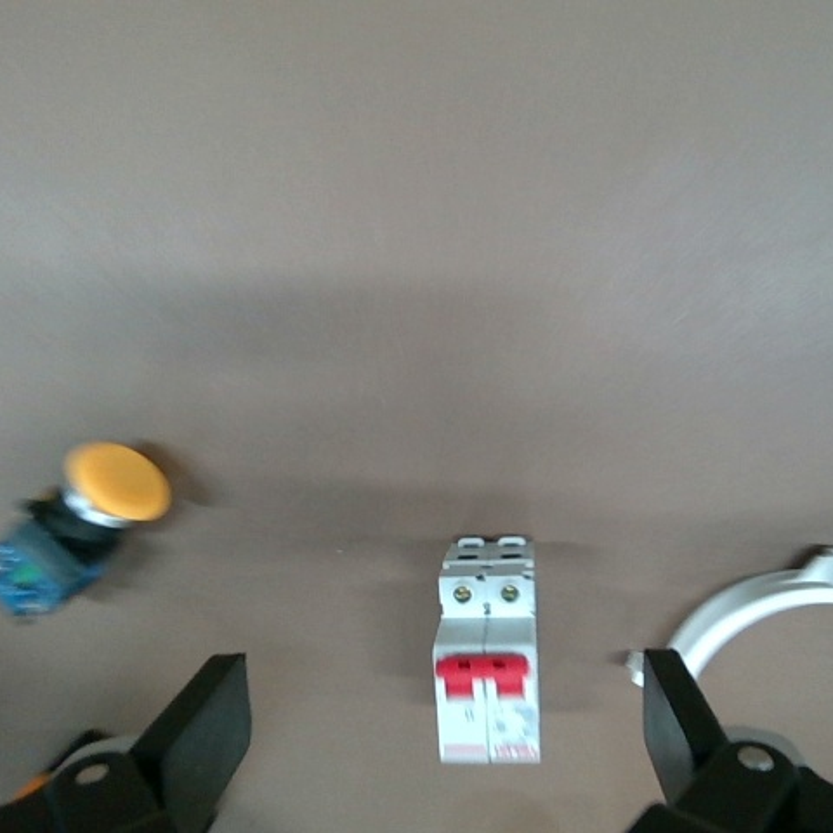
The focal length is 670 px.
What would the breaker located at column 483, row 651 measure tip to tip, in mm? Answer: about 86mm
